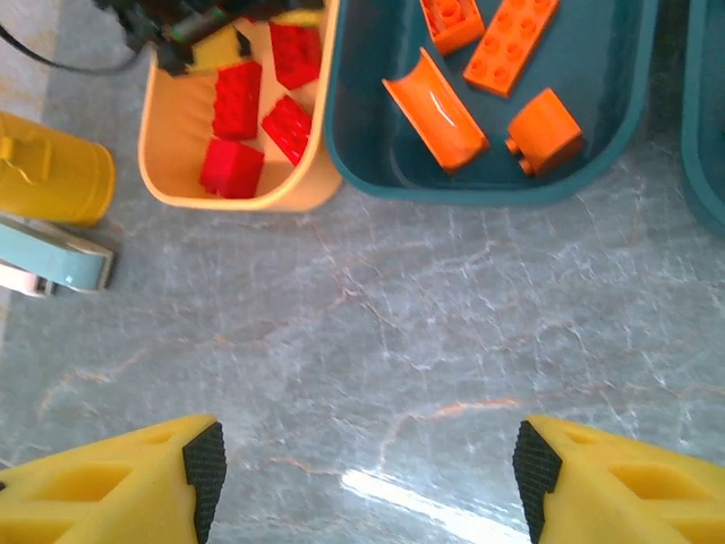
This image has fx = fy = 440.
Prompt: What is the depth value of the small block near (544, 130) (centimetres)?
Response: Somewhere near 24.2 centimetres.

Prompt: depth from camera for the long plate near (512, 45)
Answer in centimetres.
Response: Roughly 26.9 centimetres from the viewpoint.

Prompt: camera to the spot at (283, 418) distance pls
Answer in centimetres.
Response: The depth is 33.3 centimetres.

Prompt: From the viewpoint of this shot, is the spot at (631, 390) under 40 centimetres away? Answer yes or no.
Response: Yes

